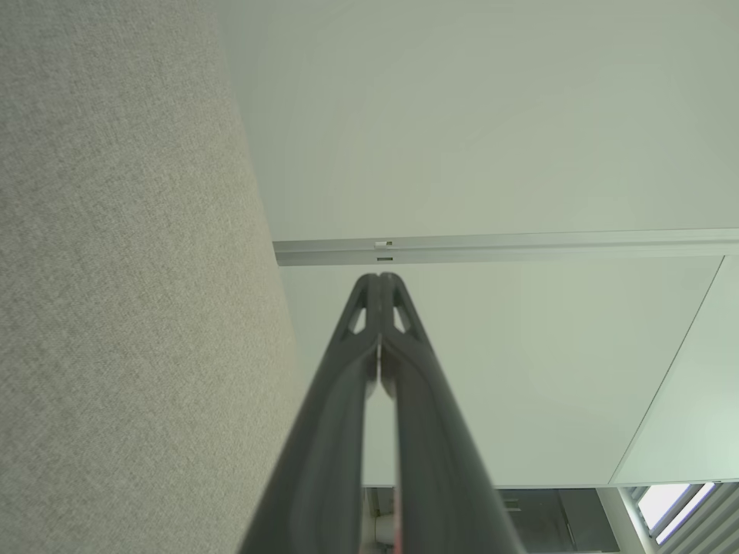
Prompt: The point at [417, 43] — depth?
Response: 57.3 centimeters

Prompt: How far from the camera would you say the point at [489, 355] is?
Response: 95.4 centimeters

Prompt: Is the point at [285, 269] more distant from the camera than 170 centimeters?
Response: No

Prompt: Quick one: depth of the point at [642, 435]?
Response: 105.3 centimeters

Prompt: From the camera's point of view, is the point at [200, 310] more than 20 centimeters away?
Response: Yes

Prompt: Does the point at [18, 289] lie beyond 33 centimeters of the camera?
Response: No

